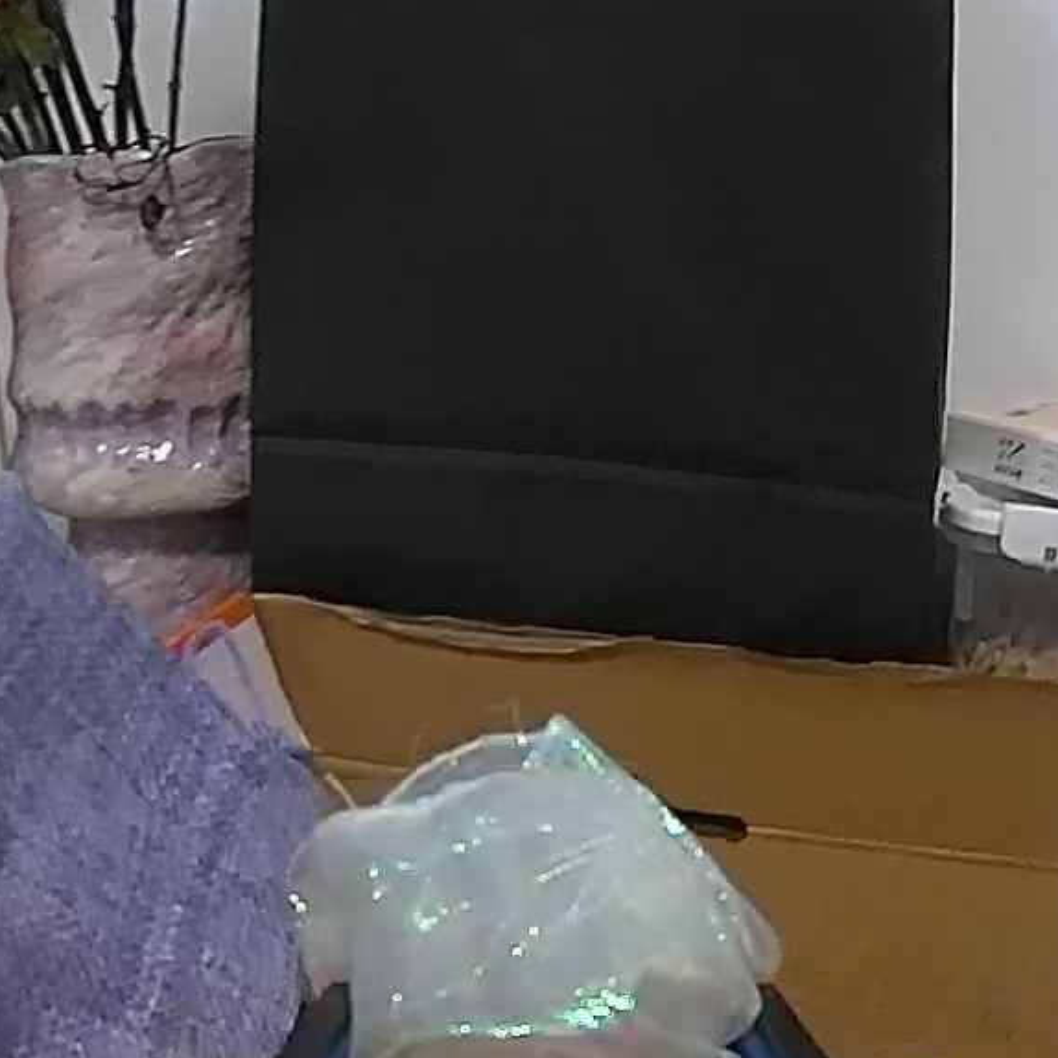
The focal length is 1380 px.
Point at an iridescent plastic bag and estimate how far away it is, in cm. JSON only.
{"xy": [553, 964], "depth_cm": 12.1}
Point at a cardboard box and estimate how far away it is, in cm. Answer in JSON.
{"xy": [985, 874], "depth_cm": 45.2}
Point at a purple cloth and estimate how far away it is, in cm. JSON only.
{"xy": [113, 931], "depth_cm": 20.5}
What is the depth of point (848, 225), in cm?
40.4
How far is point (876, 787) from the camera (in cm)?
46.2
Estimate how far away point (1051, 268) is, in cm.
49.7
